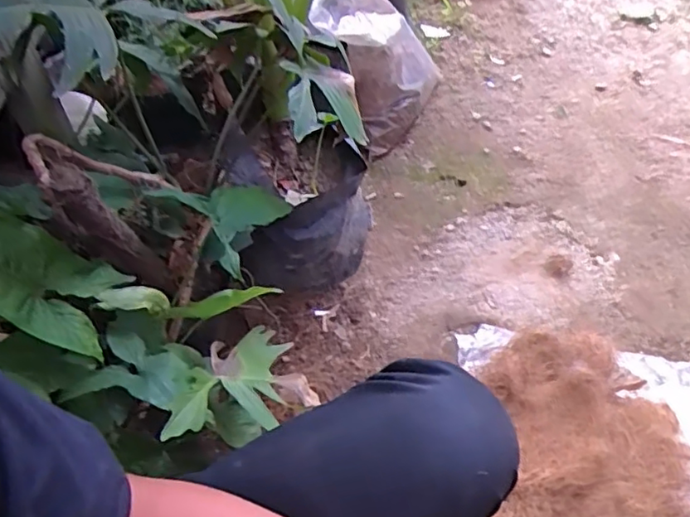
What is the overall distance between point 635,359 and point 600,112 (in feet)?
2.036

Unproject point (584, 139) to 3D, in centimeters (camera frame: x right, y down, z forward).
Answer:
(50.9, -25.3, 128.1)

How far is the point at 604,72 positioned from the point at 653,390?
0.811 meters

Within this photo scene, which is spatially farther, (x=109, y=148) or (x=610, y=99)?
(x=610, y=99)

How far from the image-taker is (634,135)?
1.277 meters

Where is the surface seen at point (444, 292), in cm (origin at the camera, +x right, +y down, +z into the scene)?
(17.3, 6.0, 105.2)

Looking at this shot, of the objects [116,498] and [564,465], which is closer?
[116,498]

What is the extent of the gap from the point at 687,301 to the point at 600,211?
0.228 meters

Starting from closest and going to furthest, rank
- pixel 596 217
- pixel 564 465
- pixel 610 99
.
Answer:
pixel 564 465 → pixel 596 217 → pixel 610 99

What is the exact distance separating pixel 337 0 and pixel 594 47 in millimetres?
676

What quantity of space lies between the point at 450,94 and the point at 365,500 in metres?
1.118

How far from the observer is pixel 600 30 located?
1.497m

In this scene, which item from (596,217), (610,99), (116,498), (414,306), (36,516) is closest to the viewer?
(36,516)

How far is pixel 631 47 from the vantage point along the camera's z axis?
4.745ft

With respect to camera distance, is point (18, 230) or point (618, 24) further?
point (618, 24)

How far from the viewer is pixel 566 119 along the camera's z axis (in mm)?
1312

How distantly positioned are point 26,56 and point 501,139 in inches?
35.04

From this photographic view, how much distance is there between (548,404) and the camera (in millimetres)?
863

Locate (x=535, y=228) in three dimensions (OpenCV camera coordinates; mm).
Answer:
(360, -57, 1139)

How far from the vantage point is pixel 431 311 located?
103.3 cm

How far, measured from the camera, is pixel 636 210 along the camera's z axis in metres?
1.152

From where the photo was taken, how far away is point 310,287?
104.0cm

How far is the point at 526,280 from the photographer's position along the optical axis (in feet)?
3.527
